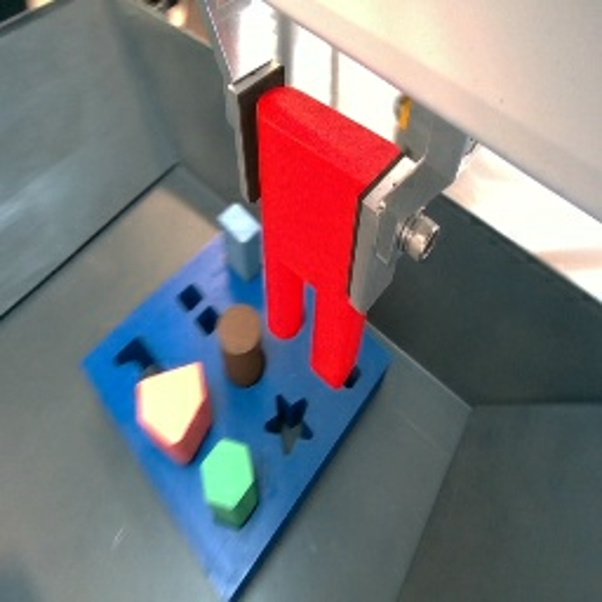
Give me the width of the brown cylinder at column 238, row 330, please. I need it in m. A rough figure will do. ~0.03 m
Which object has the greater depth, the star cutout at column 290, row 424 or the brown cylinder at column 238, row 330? the star cutout
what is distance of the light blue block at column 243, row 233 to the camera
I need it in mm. ~383 mm
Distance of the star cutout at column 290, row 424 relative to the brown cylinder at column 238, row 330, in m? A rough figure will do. ~0.10 m
